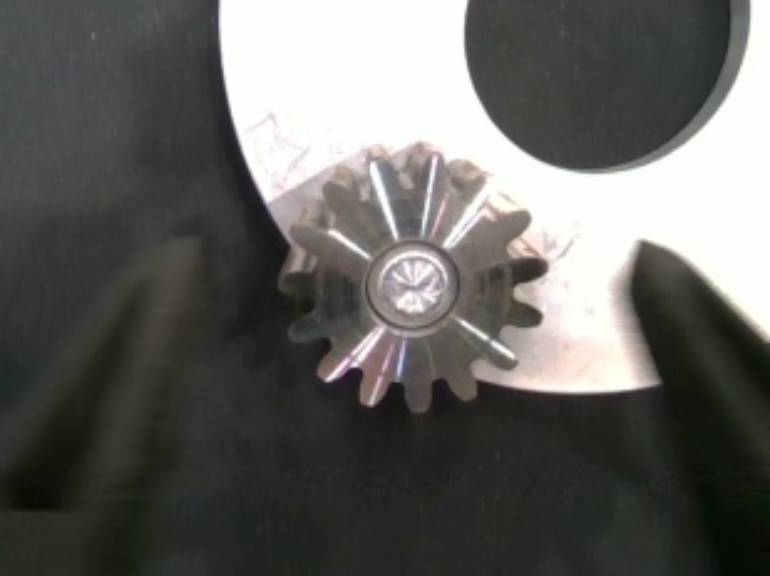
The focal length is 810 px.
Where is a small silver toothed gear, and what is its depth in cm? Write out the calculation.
Location: (403, 269)
Edge pixels: (359, 368), (481, 172)
Size in the image = √((481 − 359)² + (368 − 172)²) = 231 px
Physical size ≈ 3.5 cm
Depth = focal length × physical size / size in the image = 810 × 3.5 / 231 = 12.3 cm
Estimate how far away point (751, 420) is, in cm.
8.9
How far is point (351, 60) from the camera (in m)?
0.143
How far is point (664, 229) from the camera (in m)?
0.151
